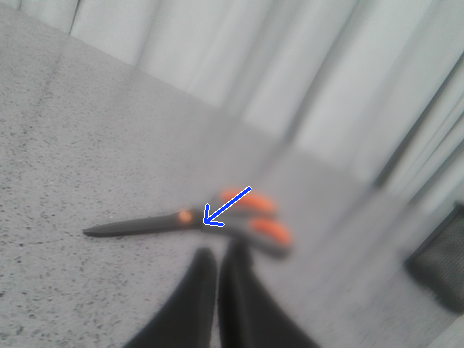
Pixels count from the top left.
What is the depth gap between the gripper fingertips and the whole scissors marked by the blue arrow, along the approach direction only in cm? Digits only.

16.1

